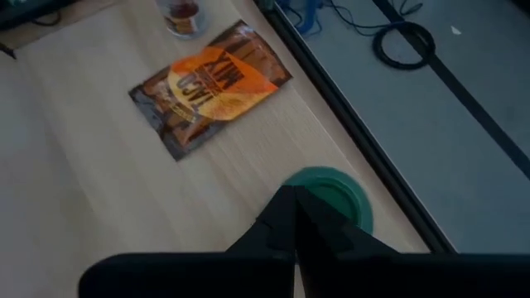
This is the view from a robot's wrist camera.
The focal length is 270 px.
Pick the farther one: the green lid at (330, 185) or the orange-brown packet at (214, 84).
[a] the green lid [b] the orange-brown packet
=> [b]
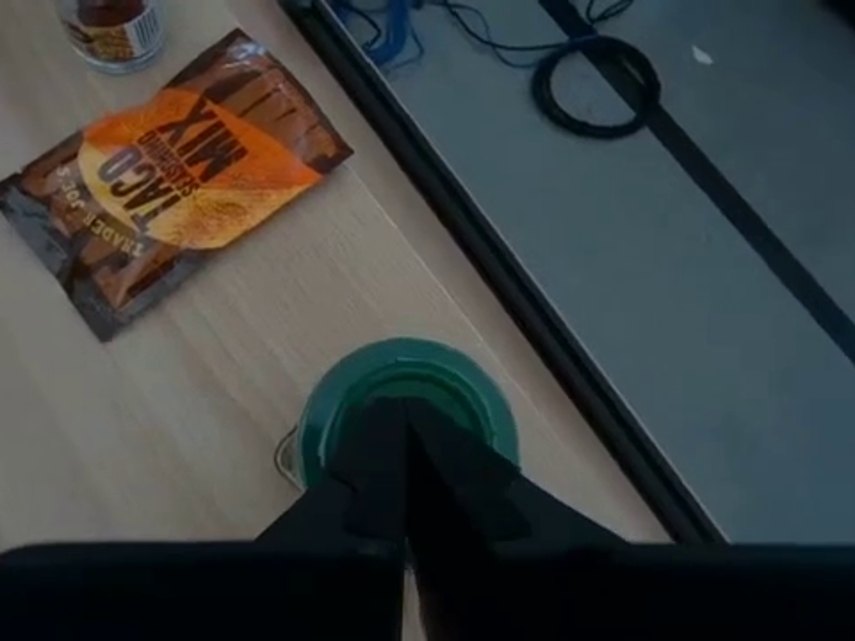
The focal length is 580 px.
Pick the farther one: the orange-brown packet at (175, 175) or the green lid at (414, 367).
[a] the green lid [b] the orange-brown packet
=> [b]
